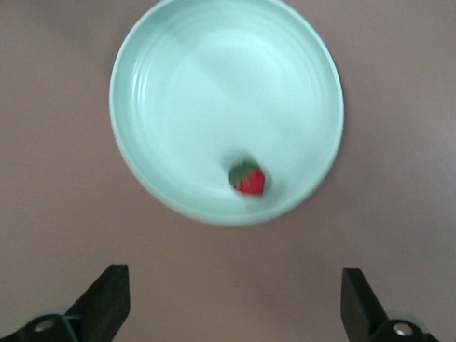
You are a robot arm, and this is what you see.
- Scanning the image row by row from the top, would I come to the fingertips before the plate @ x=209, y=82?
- nope
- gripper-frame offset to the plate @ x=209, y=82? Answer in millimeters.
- left: 33mm, up: 109mm and forward: 162mm
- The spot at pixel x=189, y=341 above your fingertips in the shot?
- nope
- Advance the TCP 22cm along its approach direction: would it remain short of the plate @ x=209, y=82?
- nope
